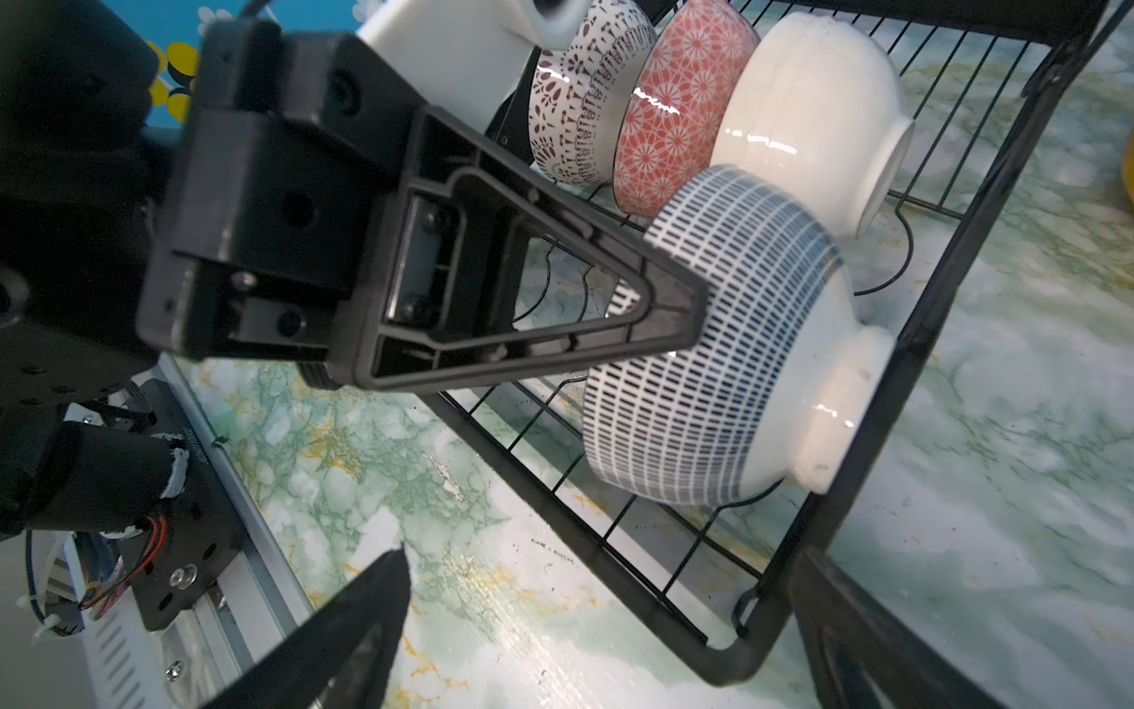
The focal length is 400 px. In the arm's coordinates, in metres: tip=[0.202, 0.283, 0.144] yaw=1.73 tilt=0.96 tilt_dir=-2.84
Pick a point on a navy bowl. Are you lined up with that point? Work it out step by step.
Navy bowl: pixel (724, 344)
Spot straight below the gripper: (642, 571)
Error right in the picture ≈ 0.037 m
Error up in the picture ≈ 0.048 m
Picture right, in the arm's axes = (cos(yaw), sin(yaw)) = (cos(1.73), sin(1.73)) = (-0.159, 0.987)
Picture up, in the arm's axes = (-sin(yaw), cos(yaw)) = (-0.987, -0.159)
Move = error right · picture right + error up · picture up = 0.037 · (-0.159, 0.987) + 0.048 · (-0.987, -0.159) = (-0.053, 0.029) m
Goal = tip + move = (0.202, 0.283) + (-0.053, 0.029) = (0.149, 0.312) m
Distance to move = √((-0.053)² + 0.029²) = 0.060 m
Lined up (within 0.02 m)? 0.060 ≥ 0.02, so no
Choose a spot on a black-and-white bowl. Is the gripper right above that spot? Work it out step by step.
Black-and-white bowl: pixel (571, 104)
Spot straight below the gripper: (642, 571)
Error right in the picture ≈ -0.019 m
Error up in the picture ≈ 0.226 m
Picture right, in the arm's axes = (cos(yaw), sin(yaw)) = (cos(1.73), sin(1.73)) = (-0.159, 0.987)
Picture up, in the arm's axes = (-sin(yaw), cos(yaw)) = (-0.987, -0.159)
Move = error right · picture right + error up · picture up = -0.019 · (-0.159, 0.987) + 0.226 · (-0.987, -0.159) = (-0.220, -0.055) m
Goal = tip + move = (0.202, 0.283) + (-0.220, -0.055) = (-0.018, 0.228) m
Distance to move = √((-0.220)² + (-0.055)²) = 0.227 m
Lined up (within 0.02 m)? 0.227 ≥ 0.02, so no
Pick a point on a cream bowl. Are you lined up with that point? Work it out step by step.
Cream bowl: pixel (811, 116)
Spot straight below the gripper: (642, 571)
Error right in the picture ≈ 0.090 m
Error up in the picture ≈ 0.159 m
Picture right, in the arm's axes = (cos(yaw), sin(yaw)) = (cos(1.73), sin(1.73)) = (-0.159, 0.987)
Picture up, in the arm's axes = (-sin(yaw), cos(yaw)) = (-0.987, -0.159)
Move = error right · picture right + error up · picture up = 0.090 · (-0.159, 0.987) + 0.159 · (-0.987, -0.159) = (-0.171, 0.064) m
Goal = tip + move = (0.202, 0.283) + (-0.171, 0.064) = (0.031, 0.347) m
Distance to move = √((-0.171)² + 0.064²) = 0.183 m
Lined up (within 0.02 m)? 0.183 ≥ 0.02, so no
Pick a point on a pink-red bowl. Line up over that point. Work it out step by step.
Pink-red bowl: pixel (674, 110)
Spot straight below the gripper: (642, 571)
Error right in the picture ≈ 0.036 m
Error up in the picture ≈ 0.188 m
Picture right, in the arm's axes = (cos(yaw), sin(yaw)) = (cos(1.73), sin(1.73)) = (-0.159, 0.987)
Picture up, in the arm's axes = (-sin(yaw), cos(yaw)) = (-0.987, -0.159)
Move = error right · picture right + error up · picture up = 0.036 · (-0.159, 0.987) + 0.188 · (-0.987, -0.159) = (-0.191, 0.006) m
Goal = tip + move = (0.202, 0.283) + (-0.191, 0.006) = (0.011, 0.289) m
Distance to move = √((-0.191)² + 0.006²) = 0.191 m
Already lined up (within 0.02 m)? 0.191 ≥ 0.02, so no
